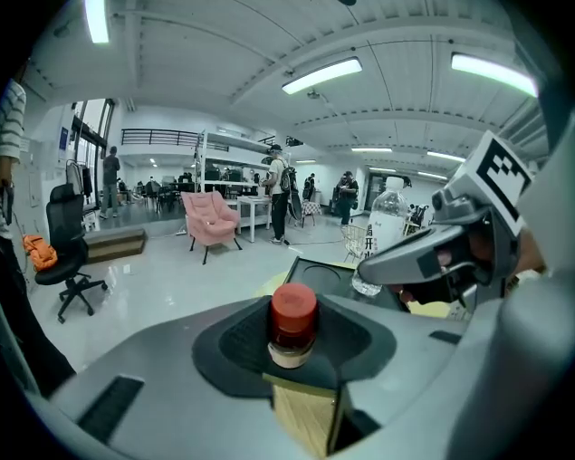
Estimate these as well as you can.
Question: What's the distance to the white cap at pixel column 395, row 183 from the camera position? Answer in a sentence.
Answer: It's roughly 0.6ft from the lens.

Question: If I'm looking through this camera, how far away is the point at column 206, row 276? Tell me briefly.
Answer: Maybe 4.4ft.

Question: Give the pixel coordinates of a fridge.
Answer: The camera can't see the fridge from here.

